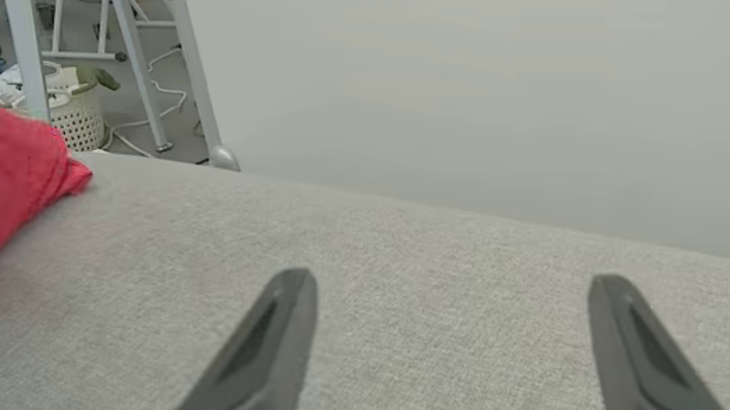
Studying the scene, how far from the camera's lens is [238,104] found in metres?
0.813

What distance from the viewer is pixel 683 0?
0.468m

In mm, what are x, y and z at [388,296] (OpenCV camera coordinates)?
(12, 43, 322)

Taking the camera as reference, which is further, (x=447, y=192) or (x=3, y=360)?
(x=447, y=192)

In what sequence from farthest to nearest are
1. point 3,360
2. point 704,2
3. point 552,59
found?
point 552,59 > point 704,2 > point 3,360

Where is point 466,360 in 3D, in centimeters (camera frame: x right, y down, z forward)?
(4.1, 6.3, 27.3)

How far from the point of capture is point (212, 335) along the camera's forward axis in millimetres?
310

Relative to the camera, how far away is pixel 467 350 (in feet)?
0.917

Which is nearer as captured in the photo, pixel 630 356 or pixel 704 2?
pixel 630 356

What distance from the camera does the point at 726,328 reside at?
0.278 m

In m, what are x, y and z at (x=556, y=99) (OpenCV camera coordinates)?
(0.160, -0.088, 0.561)

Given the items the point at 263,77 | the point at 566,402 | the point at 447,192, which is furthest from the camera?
the point at 263,77

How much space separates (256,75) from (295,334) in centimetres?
70.1

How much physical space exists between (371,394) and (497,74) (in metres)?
0.387

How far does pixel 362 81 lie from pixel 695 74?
1.032 feet

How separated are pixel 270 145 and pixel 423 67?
0.251m

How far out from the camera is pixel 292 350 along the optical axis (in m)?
0.096

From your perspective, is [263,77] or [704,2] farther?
[263,77]

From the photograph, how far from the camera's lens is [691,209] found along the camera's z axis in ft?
1.725

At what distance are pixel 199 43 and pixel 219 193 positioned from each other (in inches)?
15.29

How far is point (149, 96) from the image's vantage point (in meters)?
1.526

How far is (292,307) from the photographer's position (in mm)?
100

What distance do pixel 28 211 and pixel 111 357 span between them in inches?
6.51
